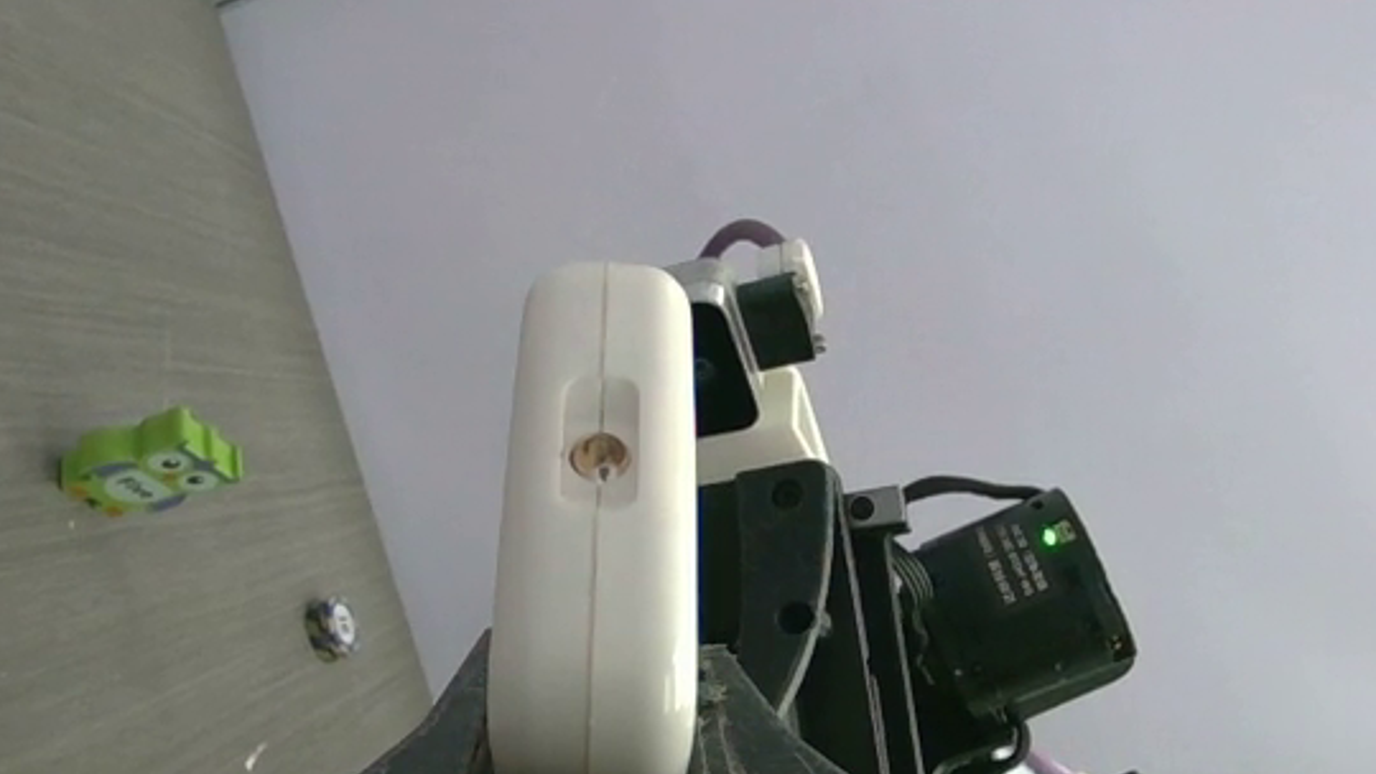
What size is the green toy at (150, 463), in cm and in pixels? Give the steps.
True span: about 7.6 cm
Endpoints: (65, 488), (227, 442)
Span in pixels = sqrt((227 - 65)^2 + (488 - 442)^2) = 168 px
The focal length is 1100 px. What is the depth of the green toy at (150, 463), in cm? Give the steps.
Depth = focal length * true span / span in pixels = 1100 * 7.6 / 168 = 49.8 cm
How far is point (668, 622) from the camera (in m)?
0.095
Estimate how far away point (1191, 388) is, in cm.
82.6
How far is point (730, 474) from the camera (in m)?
0.285
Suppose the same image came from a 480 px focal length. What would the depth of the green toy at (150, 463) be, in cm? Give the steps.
Depth = focal length * true span / span in pixels = 480 * 7.6 / 168 = 21.7 cm
